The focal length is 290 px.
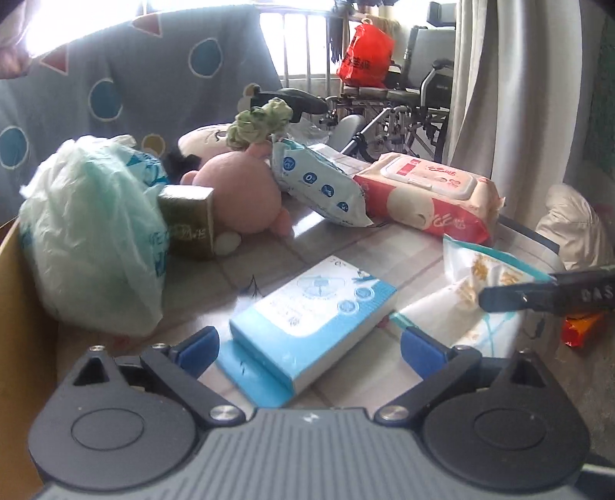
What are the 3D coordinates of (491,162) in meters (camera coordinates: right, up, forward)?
(0.660, 0.360, 0.847)

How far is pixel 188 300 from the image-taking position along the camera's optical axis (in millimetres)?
242

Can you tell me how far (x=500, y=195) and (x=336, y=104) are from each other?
889 mm

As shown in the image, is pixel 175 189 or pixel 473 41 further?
pixel 473 41

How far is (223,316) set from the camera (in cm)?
22.8

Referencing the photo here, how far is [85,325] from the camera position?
172 mm

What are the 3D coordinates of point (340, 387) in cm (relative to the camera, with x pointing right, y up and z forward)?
(2.0, -8.3, 17.6)

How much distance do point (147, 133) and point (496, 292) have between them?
1.48 metres

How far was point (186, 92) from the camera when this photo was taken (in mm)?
1142

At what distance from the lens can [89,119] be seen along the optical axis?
0.92 metres

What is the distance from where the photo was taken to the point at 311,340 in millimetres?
184

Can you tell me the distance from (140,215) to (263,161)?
132 millimetres

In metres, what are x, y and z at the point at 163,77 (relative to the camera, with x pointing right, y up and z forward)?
(-0.702, 0.877, 1.036)

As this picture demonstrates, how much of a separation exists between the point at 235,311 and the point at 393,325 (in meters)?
0.13

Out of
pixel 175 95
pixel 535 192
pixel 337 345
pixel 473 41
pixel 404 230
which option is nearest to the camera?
pixel 337 345

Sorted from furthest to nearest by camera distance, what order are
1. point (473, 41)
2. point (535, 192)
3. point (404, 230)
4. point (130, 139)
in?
point (535, 192), point (473, 41), point (404, 230), point (130, 139)

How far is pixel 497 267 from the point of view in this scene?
18.7 centimetres

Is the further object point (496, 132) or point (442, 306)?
point (496, 132)

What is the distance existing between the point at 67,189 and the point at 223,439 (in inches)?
8.56

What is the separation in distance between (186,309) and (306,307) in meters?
0.11

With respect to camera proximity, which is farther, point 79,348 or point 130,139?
point 130,139

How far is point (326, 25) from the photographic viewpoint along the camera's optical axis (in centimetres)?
132.7

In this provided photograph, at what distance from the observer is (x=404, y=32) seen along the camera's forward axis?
56.23 inches
